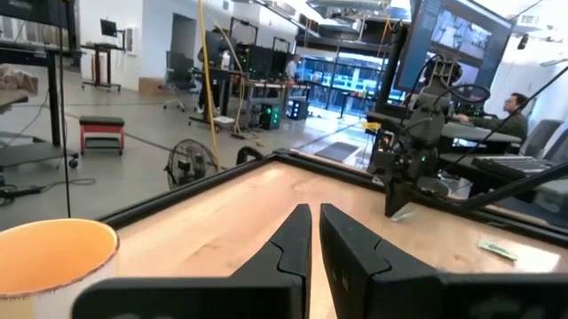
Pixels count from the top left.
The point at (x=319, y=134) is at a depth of 5.08 meters.
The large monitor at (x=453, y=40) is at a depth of 1.22 meters.
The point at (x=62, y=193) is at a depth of 2.25 meters.
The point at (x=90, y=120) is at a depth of 3.10 meters.
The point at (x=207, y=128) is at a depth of 4.67 meters.
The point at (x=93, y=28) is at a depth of 5.40 meters.
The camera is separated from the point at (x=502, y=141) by 1.14 meters.
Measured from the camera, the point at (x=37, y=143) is 2.70 meters away.
